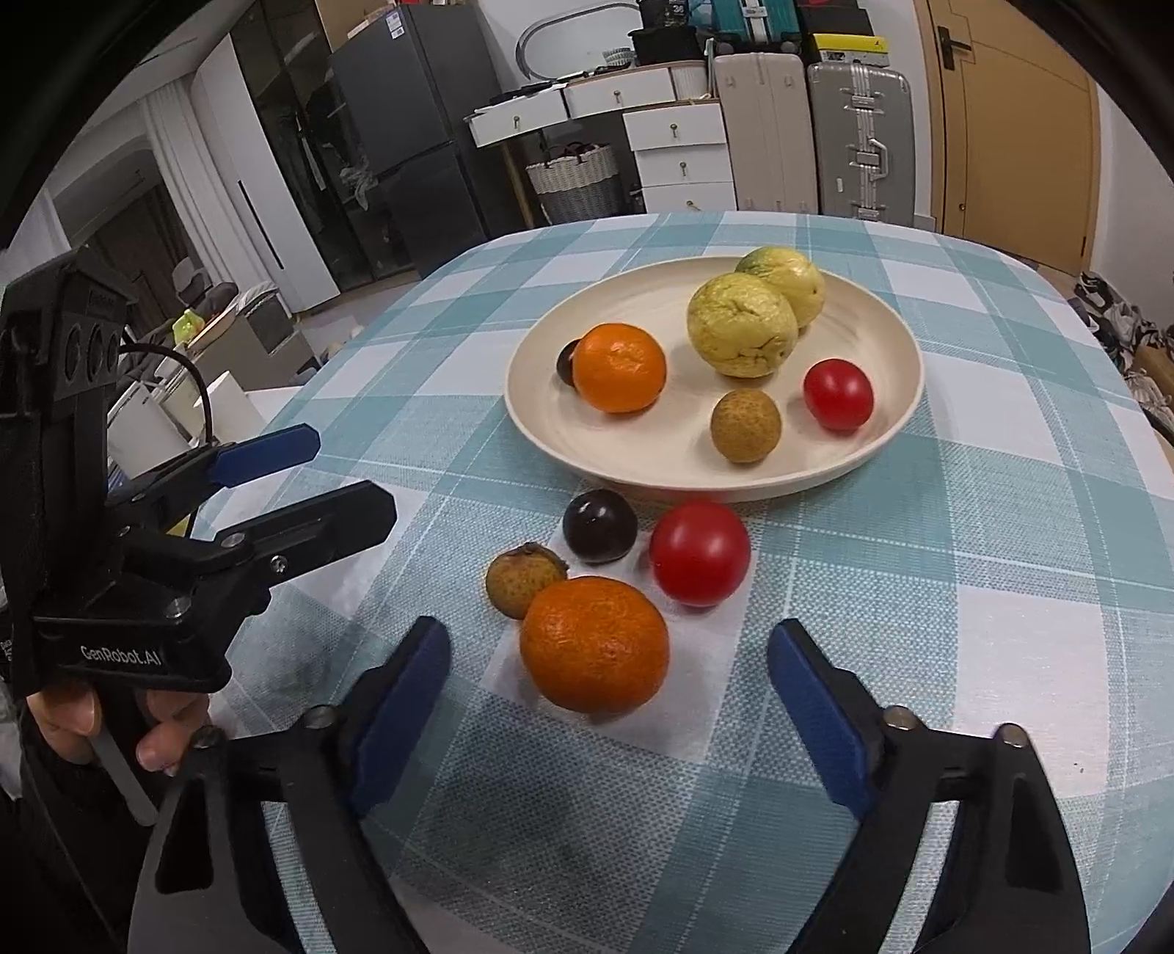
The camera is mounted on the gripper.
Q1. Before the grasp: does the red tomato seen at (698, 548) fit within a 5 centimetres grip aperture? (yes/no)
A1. Yes.

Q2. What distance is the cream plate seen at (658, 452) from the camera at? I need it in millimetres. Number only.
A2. 184

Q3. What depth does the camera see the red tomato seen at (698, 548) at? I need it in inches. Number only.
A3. 4.9

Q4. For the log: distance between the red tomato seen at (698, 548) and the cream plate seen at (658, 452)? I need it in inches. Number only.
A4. 2.7

